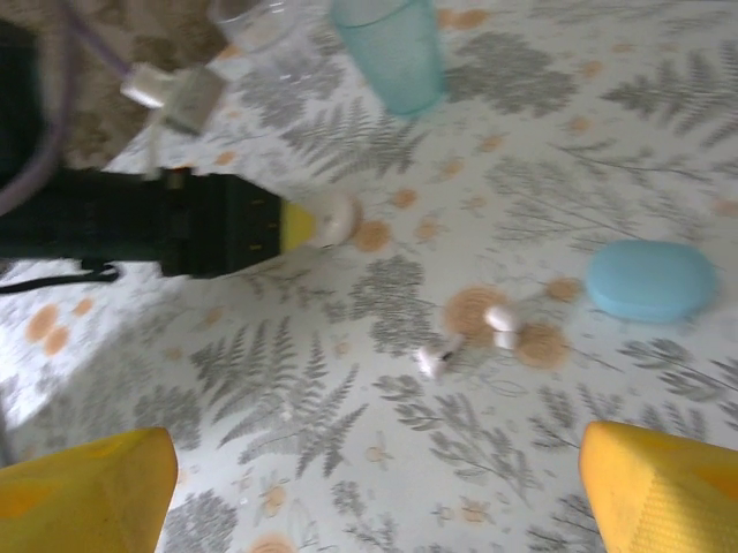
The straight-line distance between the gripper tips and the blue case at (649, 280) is 20.0 centimetres.
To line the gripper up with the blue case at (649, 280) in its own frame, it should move 14.3 centimetres to the right and 2.8 centimetres down.
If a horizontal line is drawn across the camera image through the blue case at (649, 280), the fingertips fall below it.
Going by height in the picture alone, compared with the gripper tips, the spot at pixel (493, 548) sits lower.
